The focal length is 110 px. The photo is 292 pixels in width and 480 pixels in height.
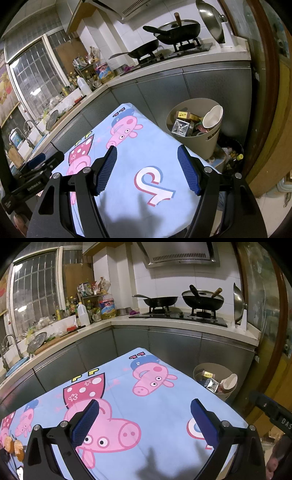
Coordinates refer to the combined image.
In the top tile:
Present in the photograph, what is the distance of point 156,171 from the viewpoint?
254 millimetres

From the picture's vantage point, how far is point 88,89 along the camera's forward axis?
107.1 cm

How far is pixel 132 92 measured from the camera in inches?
35.55

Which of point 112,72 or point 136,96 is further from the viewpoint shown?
point 112,72

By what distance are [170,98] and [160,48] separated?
2.210 feet

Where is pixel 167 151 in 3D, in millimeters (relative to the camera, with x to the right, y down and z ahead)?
(53, 82, 282)

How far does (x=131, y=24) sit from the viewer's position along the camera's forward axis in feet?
3.039

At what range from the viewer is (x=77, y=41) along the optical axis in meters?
1.180

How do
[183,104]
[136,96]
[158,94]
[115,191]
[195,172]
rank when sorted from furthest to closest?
[136,96] > [158,94] > [183,104] > [115,191] > [195,172]

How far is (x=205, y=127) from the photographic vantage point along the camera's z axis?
32.7 centimetres

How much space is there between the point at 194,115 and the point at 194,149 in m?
0.123

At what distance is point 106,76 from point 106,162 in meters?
1.275

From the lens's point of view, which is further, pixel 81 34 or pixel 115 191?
pixel 81 34

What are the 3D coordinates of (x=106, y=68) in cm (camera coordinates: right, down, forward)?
(-46.8, -59.4, 114.4)

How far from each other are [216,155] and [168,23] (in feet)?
2.322

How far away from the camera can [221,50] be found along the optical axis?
0.360 meters

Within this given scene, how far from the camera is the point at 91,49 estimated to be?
1.149 metres
